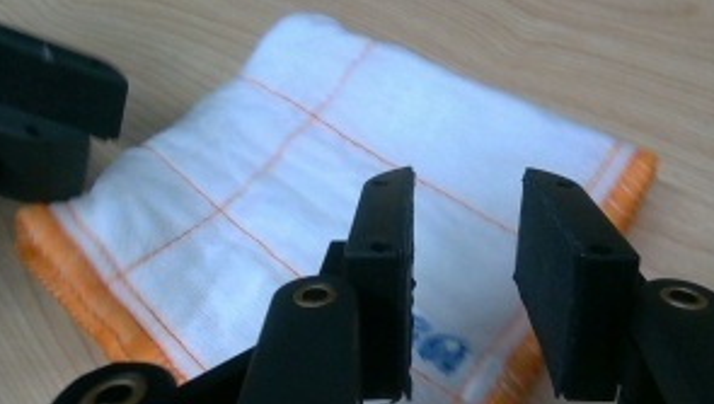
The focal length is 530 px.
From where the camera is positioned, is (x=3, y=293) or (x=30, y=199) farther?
(x=3, y=293)

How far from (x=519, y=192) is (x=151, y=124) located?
6.39 inches

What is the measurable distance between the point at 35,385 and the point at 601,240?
17.4cm

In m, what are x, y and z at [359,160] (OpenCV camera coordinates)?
(0.001, -0.013, 0.161)

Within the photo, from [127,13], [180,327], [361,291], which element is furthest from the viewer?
[127,13]

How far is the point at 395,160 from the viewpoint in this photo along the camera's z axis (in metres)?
0.16

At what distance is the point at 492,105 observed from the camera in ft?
0.51

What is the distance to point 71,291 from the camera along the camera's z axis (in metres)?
0.15

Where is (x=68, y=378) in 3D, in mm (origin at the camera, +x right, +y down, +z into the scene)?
(-87, 54, 171)

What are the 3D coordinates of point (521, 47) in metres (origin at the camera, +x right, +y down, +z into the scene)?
(0.066, -0.062, 0.202)

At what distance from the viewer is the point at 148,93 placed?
0.25m

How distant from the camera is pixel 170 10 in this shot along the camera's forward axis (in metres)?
0.28

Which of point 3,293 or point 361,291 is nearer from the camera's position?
point 361,291

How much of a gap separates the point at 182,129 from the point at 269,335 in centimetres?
13.7

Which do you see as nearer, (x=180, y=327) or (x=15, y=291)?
(x=180, y=327)

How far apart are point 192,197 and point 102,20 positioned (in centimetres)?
17.9

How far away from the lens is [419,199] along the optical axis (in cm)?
14.9

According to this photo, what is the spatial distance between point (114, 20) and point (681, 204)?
0.929ft

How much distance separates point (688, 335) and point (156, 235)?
0.465 feet

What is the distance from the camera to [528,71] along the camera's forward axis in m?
0.19

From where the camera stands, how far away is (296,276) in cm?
14.3

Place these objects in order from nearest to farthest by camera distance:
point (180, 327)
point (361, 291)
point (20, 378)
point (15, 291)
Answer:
point (361, 291), point (180, 327), point (20, 378), point (15, 291)

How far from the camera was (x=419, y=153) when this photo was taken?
0.16m
